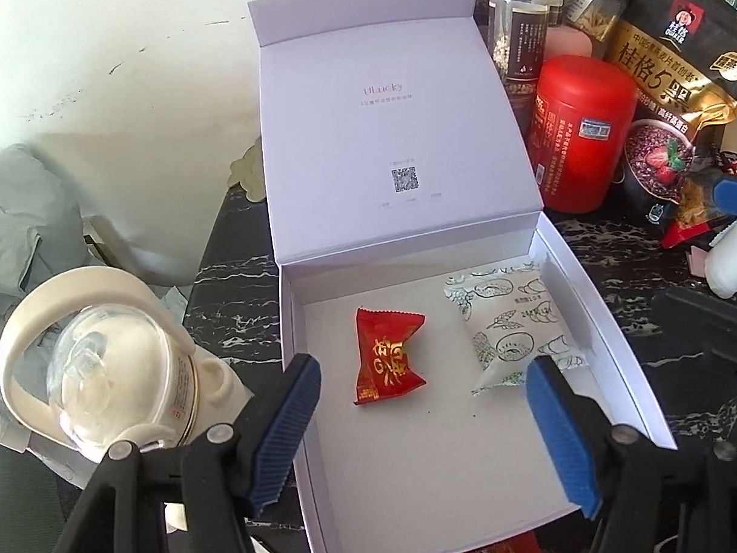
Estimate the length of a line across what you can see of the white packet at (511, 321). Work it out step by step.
True size ≈ 6.6 cm
Edges: (470, 334), (557, 307)
Size in the image = √((557 - 470)² + (334 - 307)²) = 91 px
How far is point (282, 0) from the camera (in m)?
0.262
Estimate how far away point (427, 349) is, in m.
0.286
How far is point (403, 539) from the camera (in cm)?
19.2
